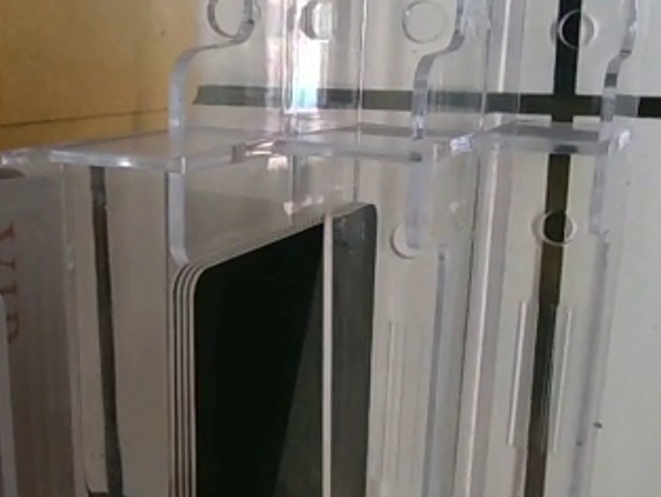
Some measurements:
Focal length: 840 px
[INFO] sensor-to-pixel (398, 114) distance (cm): 16.4
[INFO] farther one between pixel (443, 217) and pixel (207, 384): pixel (443, 217)
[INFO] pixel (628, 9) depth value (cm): 14.9
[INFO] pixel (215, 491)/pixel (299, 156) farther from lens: pixel (299, 156)
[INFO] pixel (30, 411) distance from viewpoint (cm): 11.3
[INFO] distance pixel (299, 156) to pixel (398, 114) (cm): 2.2
